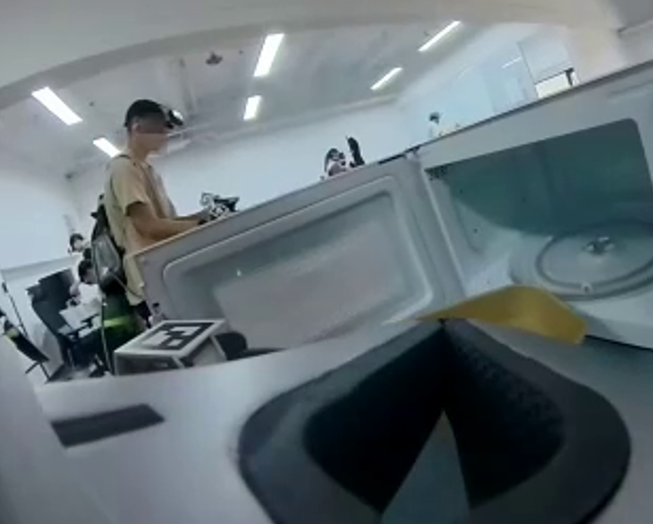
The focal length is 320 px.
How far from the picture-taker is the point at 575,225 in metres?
0.391

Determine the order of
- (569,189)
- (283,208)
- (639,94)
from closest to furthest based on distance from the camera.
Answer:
1. (639,94)
2. (283,208)
3. (569,189)

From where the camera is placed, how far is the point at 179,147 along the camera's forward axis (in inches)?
209.63

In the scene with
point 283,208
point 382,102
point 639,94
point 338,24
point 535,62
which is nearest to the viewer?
point 639,94

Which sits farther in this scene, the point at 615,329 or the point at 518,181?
the point at 518,181

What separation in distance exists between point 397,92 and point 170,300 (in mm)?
5420

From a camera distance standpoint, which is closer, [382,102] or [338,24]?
[338,24]

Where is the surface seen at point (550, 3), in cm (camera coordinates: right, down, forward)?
(263.3, -318.9, 242.6)

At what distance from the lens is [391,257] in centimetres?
42.3

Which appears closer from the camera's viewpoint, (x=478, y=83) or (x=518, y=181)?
(x=518, y=181)

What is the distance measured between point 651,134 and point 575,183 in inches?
14.29

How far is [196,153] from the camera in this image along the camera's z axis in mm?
5385

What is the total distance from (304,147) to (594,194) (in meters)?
5.535

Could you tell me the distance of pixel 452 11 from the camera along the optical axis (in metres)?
2.198

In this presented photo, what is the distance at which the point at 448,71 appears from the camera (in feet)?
14.147

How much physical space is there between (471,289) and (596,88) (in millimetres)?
320

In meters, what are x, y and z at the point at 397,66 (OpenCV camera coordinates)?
(0.986, -3.101, 4.435)

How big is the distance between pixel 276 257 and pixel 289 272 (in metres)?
0.023

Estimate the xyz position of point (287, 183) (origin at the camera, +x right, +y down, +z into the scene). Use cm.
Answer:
(-71.2, -131.9, 565.1)

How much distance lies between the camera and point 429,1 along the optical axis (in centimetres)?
214.4

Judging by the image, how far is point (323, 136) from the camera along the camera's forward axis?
17.766 feet

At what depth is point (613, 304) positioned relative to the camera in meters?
0.234

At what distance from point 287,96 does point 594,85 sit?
18.239ft
